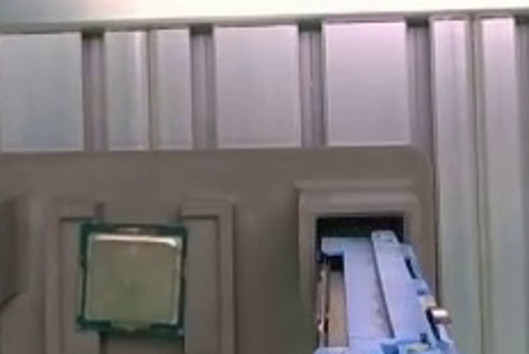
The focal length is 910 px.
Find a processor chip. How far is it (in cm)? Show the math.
Position in the image: (131, 279)
Edge pixels: (130, 335), (133, 226)
Apparent size = sqrt((133 - 130)**2 + (335 - 226)**2) = 109 px
Actual size ~ 3.7 cm
Distance from the camera = focal length * actual size / apparent size = 910 * 3.7 / 109 = 30.9 cm
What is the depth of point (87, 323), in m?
0.309
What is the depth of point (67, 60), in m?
0.329
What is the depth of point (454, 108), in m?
0.331
